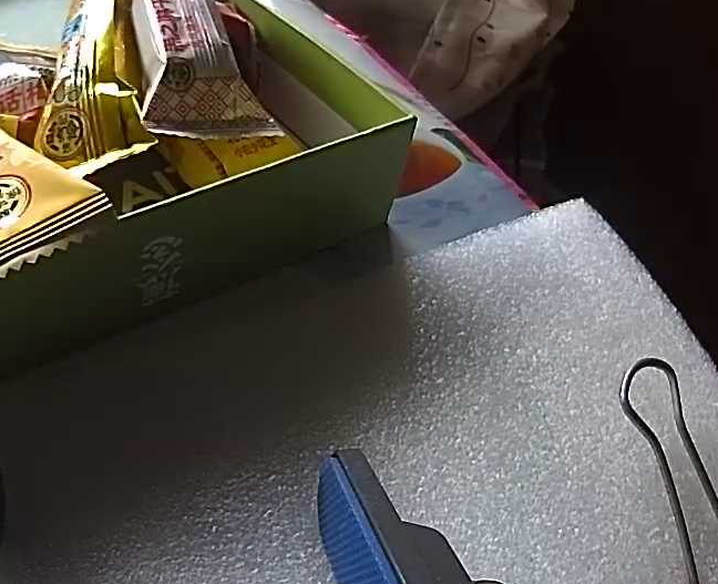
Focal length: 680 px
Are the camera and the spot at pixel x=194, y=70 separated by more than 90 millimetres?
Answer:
yes
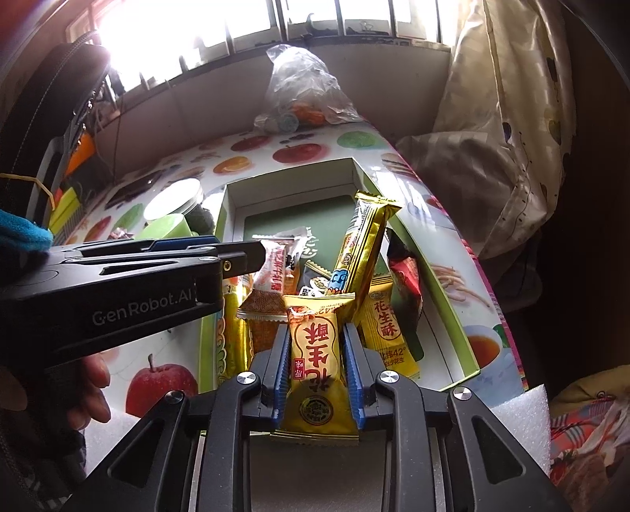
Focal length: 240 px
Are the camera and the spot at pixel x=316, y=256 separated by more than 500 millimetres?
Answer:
no
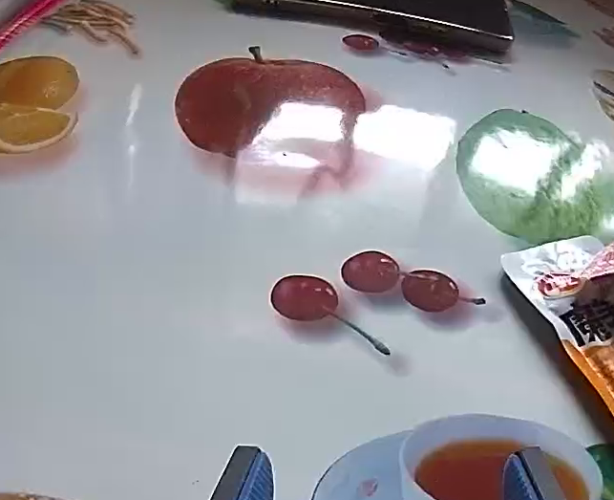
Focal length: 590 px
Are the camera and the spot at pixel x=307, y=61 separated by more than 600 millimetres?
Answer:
no
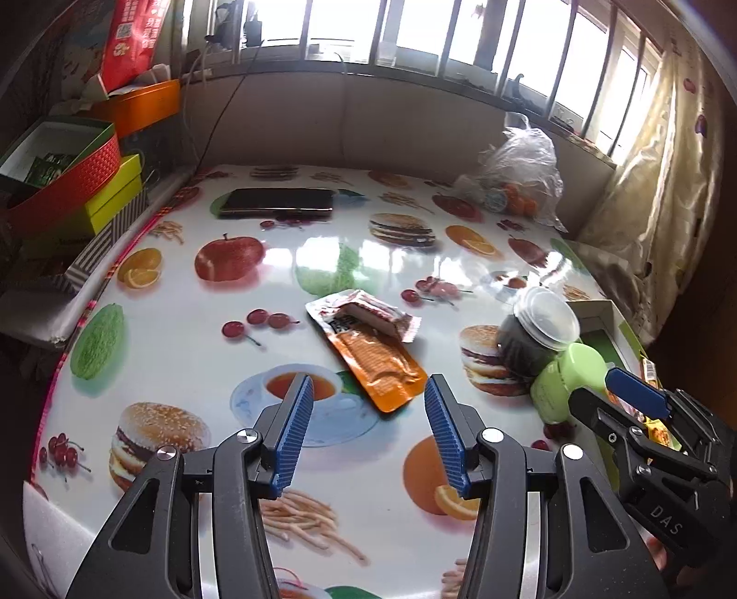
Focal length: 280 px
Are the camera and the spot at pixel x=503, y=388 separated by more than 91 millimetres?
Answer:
yes
